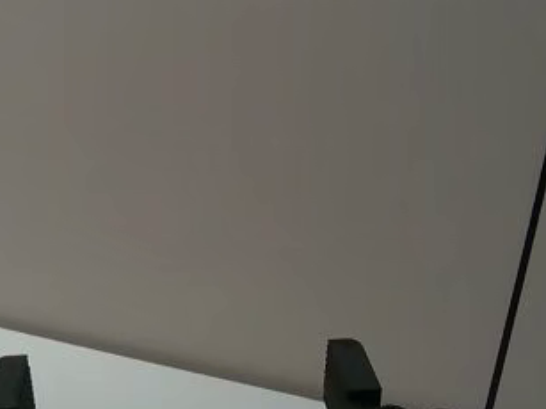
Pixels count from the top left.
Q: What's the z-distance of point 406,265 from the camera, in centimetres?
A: 42.3 cm
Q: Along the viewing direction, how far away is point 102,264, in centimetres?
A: 45.5 cm
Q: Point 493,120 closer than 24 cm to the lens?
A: no
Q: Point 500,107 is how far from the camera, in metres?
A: 0.384 m
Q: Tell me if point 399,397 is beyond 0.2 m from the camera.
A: yes
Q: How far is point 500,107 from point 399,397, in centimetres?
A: 18.9 cm
